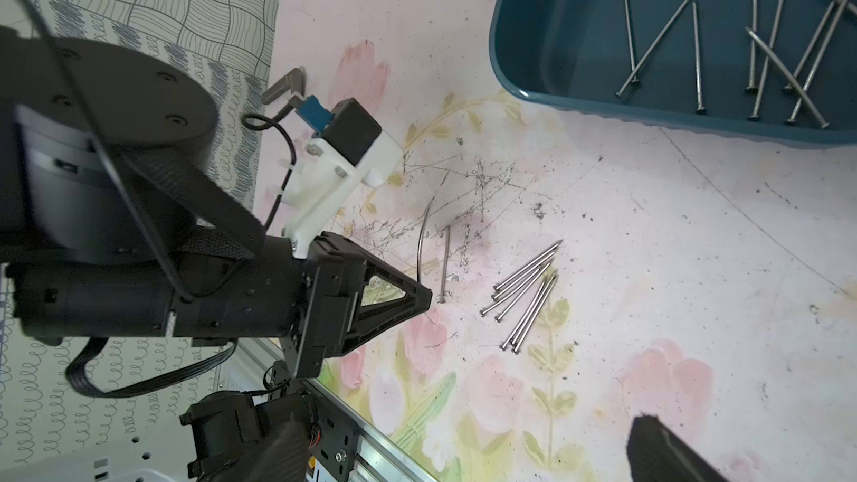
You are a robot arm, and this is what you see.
How should the TCP move, along its own three axes, to reach the box near (515, 58)? Use mm. Format: JSON Use signs: + is left and up and forward.
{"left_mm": -38, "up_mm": 80, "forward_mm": 245}
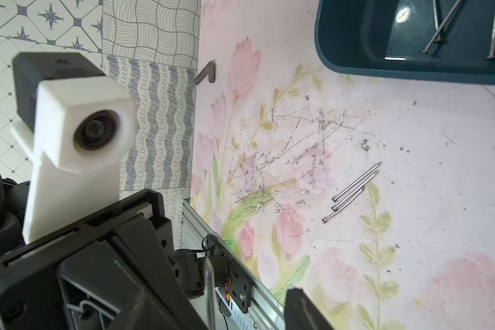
How should the TCP move, along its own three axes, to reach the teal-blue plastic storage box near (346, 14)? Use mm. Format: JSON Use signs: + is left and up and forward.
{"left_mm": -142, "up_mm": 94, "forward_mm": 256}
